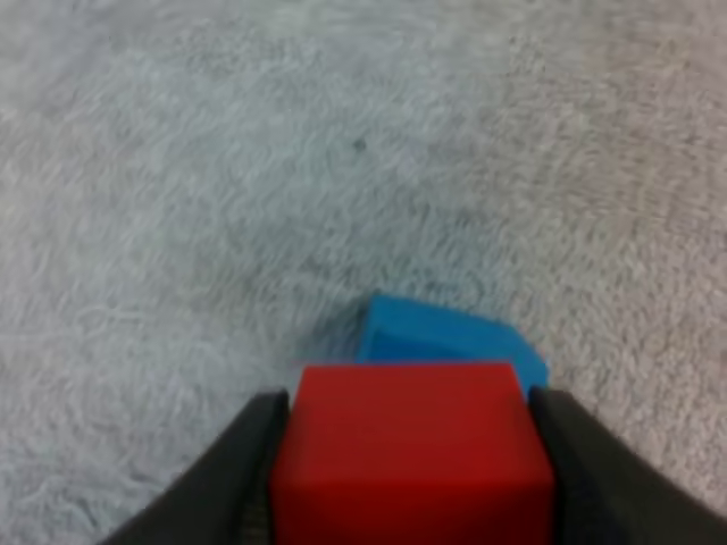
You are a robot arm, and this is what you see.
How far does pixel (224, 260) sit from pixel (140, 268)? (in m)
0.022 m
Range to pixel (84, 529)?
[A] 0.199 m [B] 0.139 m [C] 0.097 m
[A] 0.199 m
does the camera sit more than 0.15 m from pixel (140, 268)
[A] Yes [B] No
[A] Yes
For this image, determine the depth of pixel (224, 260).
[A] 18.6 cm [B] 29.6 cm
[A] 18.6 cm
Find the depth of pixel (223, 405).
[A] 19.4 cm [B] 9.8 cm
[A] 19.4 cm
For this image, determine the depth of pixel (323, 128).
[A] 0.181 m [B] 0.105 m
[A] 0.181 m
